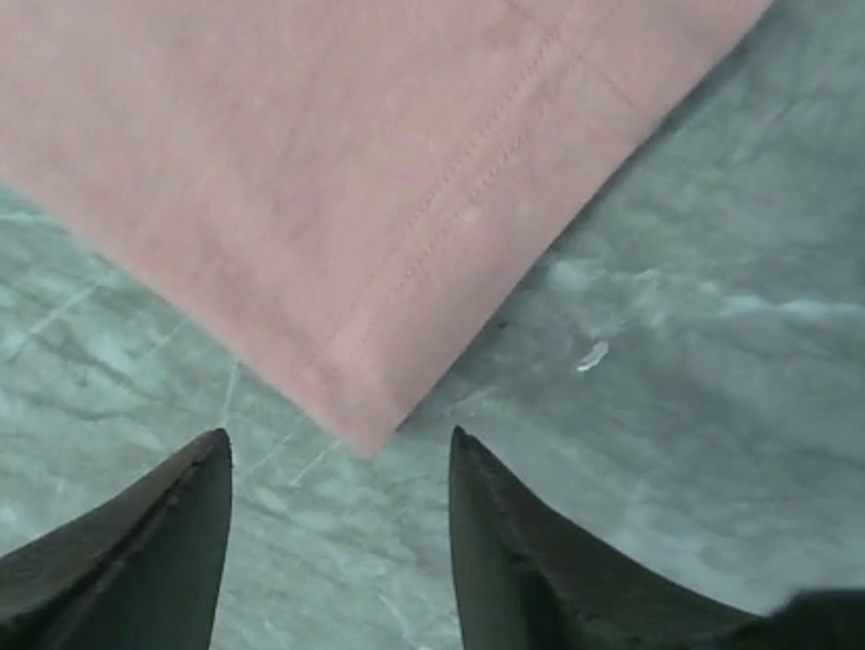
what's the forward distance to the cloth located at (322, 86) from the fingertips along the gripper's pointing direction
A: 66 millimeters B: 32 millimeters C: 16 millimeters
A

